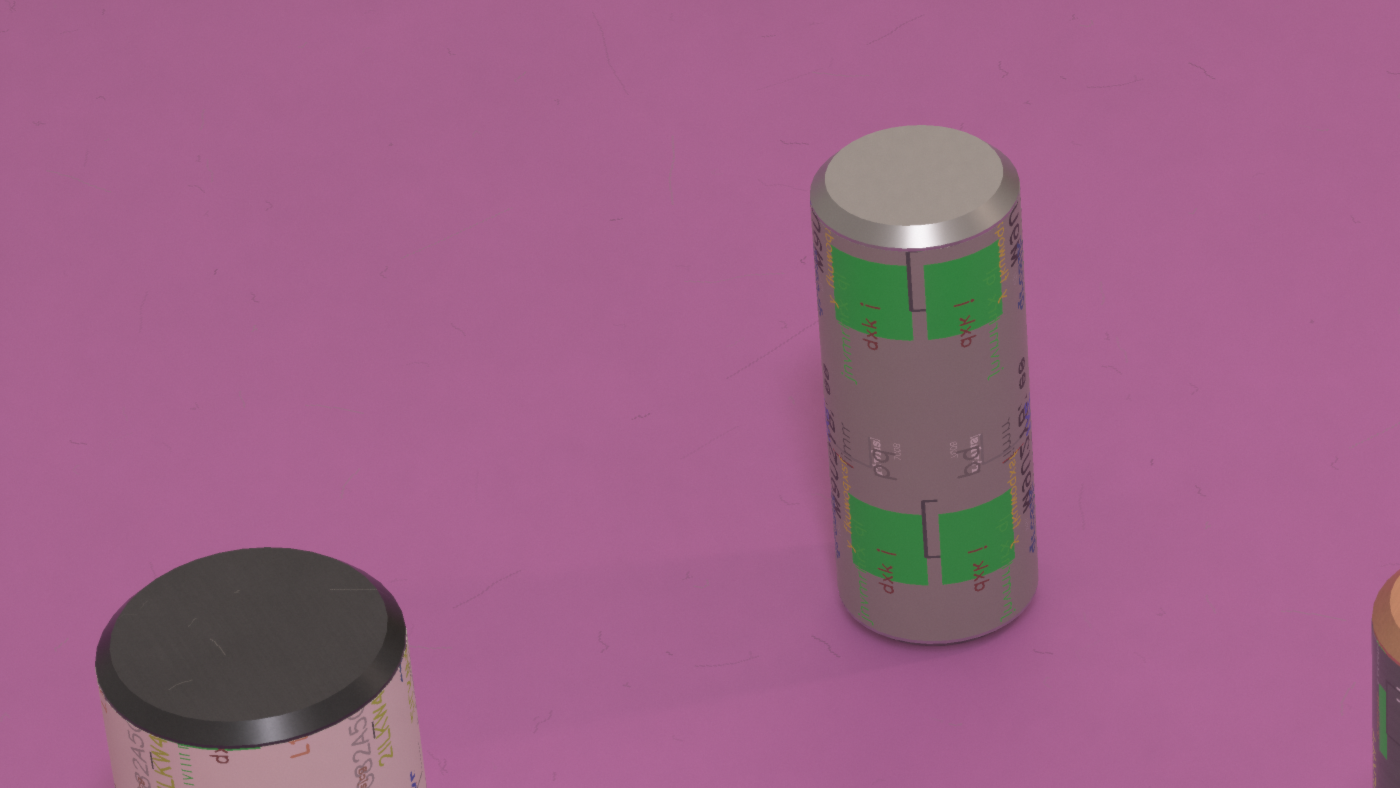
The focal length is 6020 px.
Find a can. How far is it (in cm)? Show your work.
Pixel: (926, 383)
Endpoints: (911, 125), (936, 645)
Apparent span = sqrt((936 - 911)**2 + (645 - 125)**2) = 521 px
True span ~ 14.0 cm
Depth = focal length * true span / apparent span = 6020 * 14.0 / 521 = 161.8 cm
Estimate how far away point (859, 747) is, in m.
1.546
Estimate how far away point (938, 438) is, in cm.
153.2
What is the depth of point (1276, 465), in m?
1.630
